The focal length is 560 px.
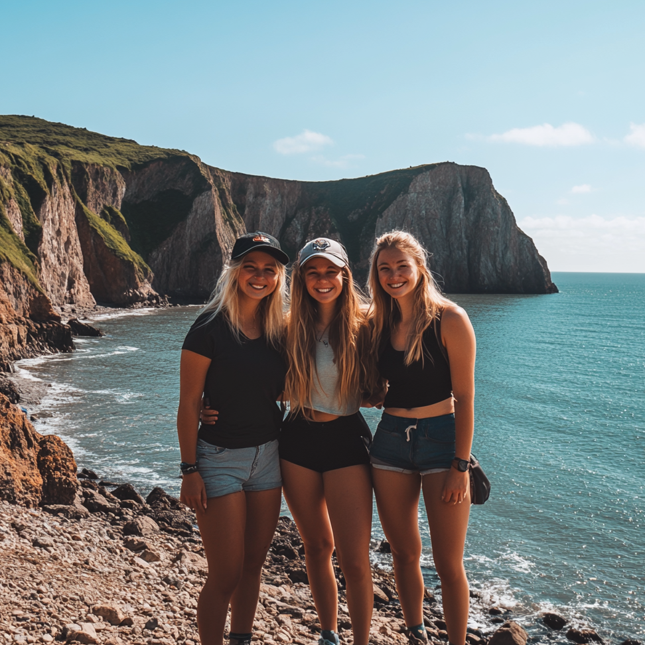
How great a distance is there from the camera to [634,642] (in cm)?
794

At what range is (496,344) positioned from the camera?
4253 centimetres

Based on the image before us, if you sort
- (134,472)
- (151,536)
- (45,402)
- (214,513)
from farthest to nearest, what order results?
1. (45,402)
2. (134,472)
3. (151,536)
4. (214,513)

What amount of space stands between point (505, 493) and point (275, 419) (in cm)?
1161

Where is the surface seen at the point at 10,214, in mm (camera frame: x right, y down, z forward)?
(-23482, -8156, 42208)

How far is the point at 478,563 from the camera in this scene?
10.2 meters

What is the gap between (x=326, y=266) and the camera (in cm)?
398

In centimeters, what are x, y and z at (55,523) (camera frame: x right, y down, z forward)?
(-348, 262, 725)

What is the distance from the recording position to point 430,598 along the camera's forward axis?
868cm

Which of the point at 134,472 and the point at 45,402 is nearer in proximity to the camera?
the point at 134,472

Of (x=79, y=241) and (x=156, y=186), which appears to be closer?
(x=79, y=241)

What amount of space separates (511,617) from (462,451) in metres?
6.22

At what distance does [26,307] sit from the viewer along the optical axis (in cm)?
3241

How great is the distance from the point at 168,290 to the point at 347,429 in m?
74.0

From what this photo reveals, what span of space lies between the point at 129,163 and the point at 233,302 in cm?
7927

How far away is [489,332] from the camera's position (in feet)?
162

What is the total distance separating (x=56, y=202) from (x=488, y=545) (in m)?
50.4

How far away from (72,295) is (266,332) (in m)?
52.6

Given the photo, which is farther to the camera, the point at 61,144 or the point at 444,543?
the point at 61,144

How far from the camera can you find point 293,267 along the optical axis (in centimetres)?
406

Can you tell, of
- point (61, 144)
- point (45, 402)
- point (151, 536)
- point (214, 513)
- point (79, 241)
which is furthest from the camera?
point (61, 144)

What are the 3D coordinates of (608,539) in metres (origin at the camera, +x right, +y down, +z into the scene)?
(5.93, 4.50, 11.43)

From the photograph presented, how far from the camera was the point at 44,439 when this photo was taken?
28.8ft
